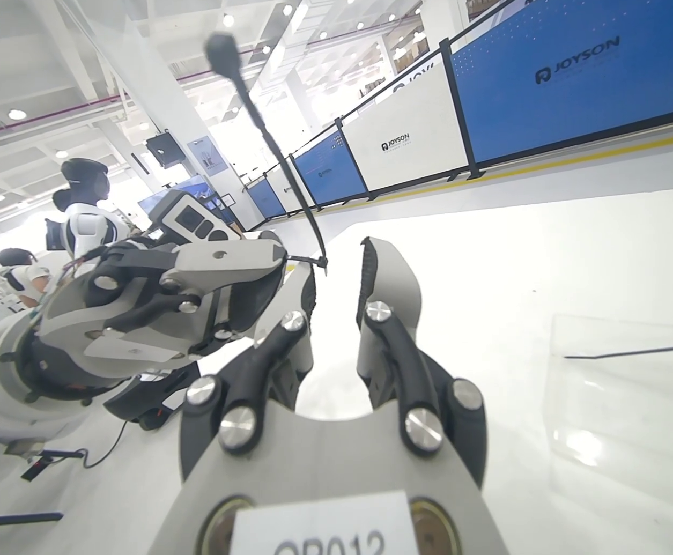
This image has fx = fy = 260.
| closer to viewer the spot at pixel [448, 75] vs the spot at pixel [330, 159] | spot at pixel [448, 75] |
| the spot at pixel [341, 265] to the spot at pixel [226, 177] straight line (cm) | 494 |
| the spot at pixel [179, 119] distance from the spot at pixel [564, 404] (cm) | 578 |
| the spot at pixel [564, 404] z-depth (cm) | 19 |
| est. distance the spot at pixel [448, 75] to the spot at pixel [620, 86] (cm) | 103 |
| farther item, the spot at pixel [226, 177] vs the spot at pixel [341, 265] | spot at pixel [226, 177] |
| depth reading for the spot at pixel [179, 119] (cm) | 417 |
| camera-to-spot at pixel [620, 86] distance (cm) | 132 |
